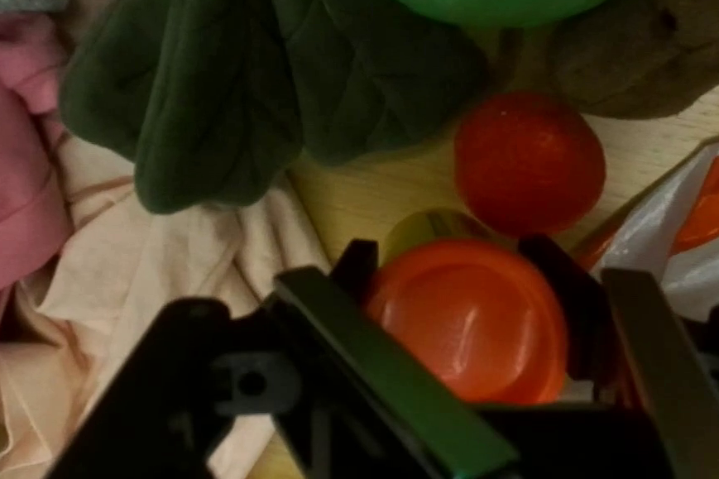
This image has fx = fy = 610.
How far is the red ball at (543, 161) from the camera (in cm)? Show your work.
Actual span ≈ 4.4 cm
Endpoints: (454, 170), (604, 156)
Span in pixels = sqrt((604 - 454)^2 + (170 - 156)^2) = 151 px
Distance from the camera = focal length * actual span / span in pixels = 610 * 4.4 / 151 = 17.8 cm
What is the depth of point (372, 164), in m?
0.219
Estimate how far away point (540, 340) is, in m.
0.124
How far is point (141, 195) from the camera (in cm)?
16.3
